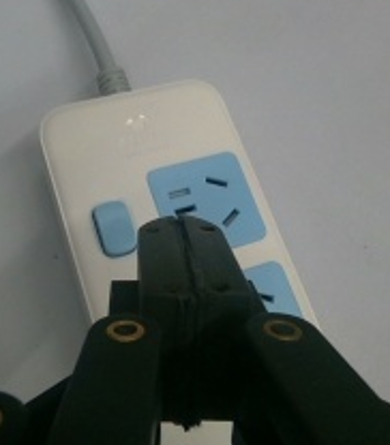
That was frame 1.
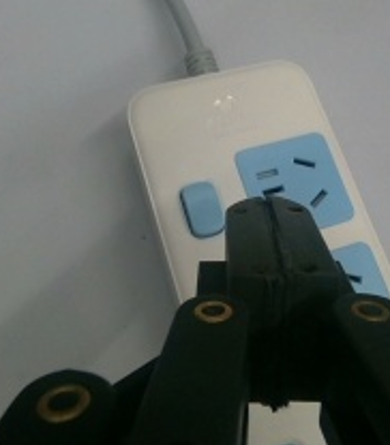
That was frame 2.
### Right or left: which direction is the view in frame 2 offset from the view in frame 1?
left

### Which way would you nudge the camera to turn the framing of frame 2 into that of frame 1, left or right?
right

